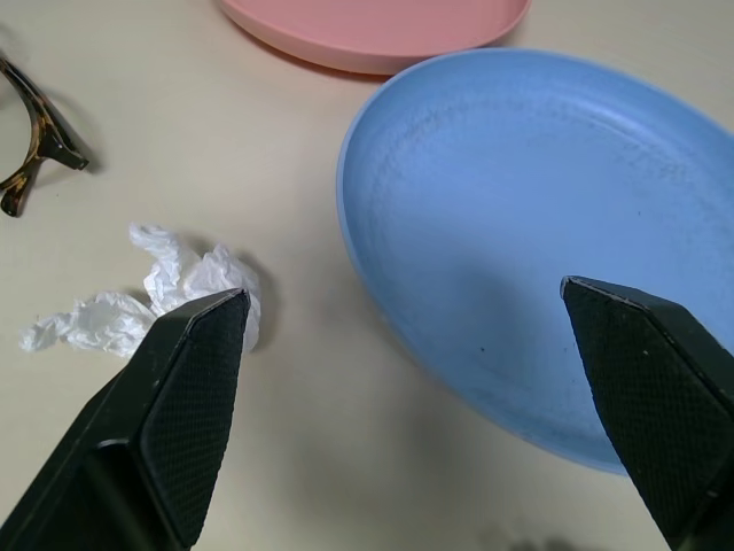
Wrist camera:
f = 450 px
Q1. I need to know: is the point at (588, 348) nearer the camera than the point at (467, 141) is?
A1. yes

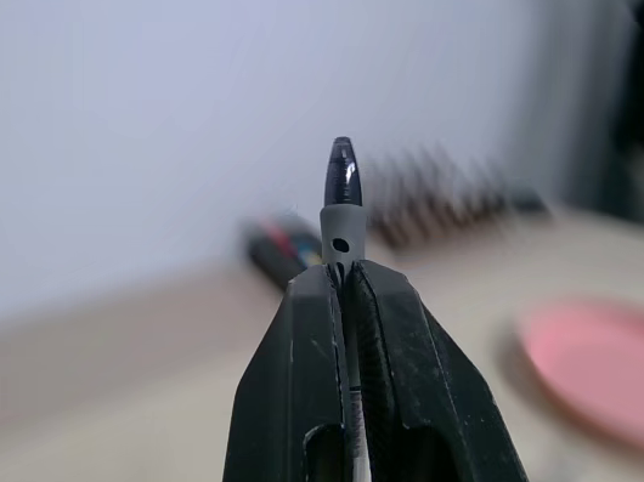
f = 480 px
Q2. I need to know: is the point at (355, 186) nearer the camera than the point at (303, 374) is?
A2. no

